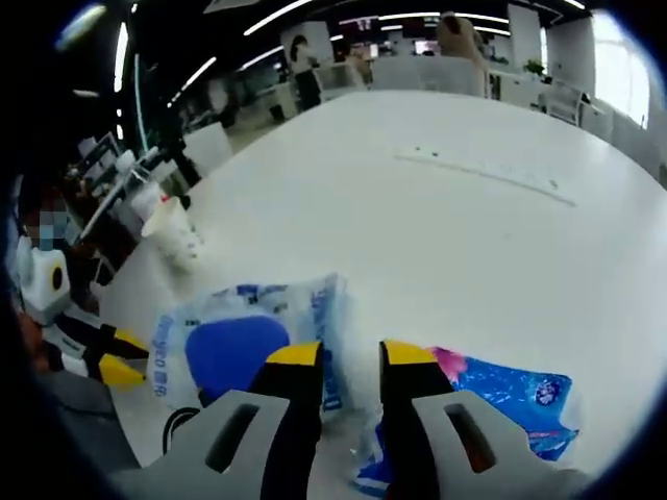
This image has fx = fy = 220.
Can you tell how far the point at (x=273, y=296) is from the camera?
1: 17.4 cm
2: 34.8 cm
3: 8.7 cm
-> 1
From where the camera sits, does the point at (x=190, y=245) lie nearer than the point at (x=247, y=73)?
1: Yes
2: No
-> 1
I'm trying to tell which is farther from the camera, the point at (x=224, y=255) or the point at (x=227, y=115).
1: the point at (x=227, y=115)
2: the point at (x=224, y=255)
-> 1
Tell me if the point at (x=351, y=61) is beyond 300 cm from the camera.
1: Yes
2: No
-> 2
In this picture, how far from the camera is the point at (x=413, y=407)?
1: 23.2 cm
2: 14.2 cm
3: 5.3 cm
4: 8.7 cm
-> 3
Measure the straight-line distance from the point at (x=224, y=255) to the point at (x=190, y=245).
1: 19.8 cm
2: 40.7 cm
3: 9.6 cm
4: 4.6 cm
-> 4
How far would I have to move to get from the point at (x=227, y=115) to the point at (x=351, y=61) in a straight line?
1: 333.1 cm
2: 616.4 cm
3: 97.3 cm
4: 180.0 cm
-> 1
